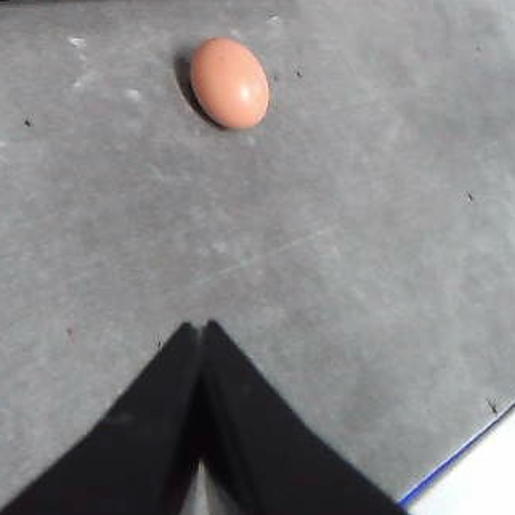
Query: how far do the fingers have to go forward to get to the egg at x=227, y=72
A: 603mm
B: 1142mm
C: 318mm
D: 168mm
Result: C: 318mm
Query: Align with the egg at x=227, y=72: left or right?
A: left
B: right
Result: B: right
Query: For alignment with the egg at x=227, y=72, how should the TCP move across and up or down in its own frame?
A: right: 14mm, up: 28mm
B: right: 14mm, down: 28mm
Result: B: right: 14mm, down: 28mm
